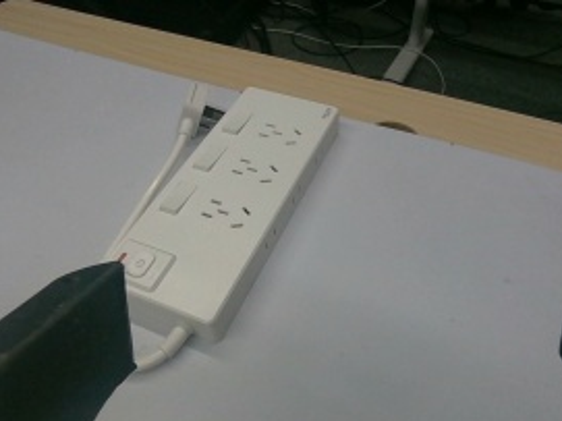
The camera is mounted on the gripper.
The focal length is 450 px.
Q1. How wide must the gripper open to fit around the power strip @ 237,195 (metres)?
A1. That'd be about 0.091 metres.

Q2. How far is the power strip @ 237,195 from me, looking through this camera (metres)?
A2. Around 0.314 metres.

